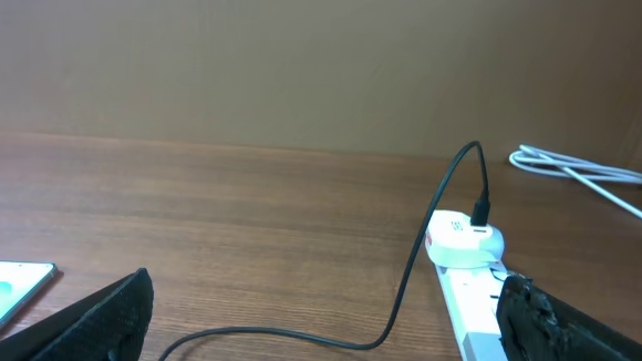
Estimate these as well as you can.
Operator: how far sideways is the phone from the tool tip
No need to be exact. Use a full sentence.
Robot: Laterally, the phone lies away from the gripper tips by 289mm to the left.
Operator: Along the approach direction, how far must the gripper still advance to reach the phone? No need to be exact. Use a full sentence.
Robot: In the pointing direction, the distance still to close between the jaws and the phone is 175mm.
